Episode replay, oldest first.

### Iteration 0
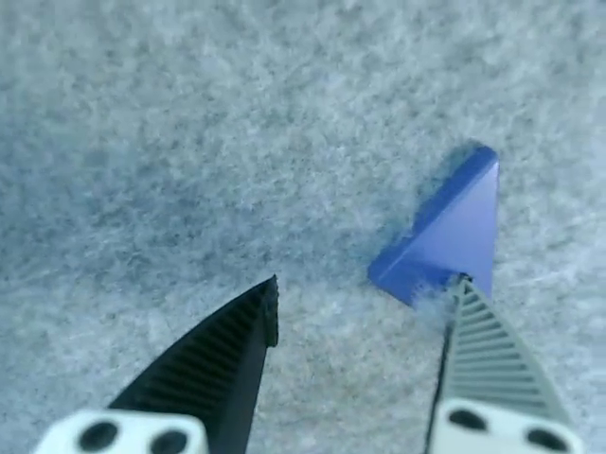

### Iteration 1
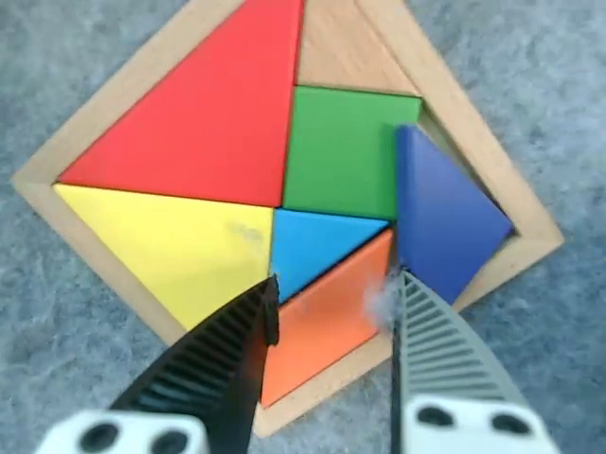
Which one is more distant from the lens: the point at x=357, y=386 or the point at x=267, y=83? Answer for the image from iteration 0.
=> the point at x=357, y=386
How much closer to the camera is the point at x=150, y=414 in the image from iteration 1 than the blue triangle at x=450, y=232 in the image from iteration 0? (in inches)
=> 1.5 in
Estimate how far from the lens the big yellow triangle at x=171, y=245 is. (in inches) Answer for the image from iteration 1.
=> approximately 5.3 in
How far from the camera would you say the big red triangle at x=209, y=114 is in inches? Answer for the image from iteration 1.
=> approximately 4.8 in
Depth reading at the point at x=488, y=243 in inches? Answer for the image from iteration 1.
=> approximately 5.0 in
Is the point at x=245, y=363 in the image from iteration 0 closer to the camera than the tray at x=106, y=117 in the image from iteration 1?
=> yes
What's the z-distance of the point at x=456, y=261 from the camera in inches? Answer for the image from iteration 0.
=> approximately 4.7 in
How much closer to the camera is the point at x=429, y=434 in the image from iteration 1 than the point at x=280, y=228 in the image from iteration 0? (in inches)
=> 1.9 in
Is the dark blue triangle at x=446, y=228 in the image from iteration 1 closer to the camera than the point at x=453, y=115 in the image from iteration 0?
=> no
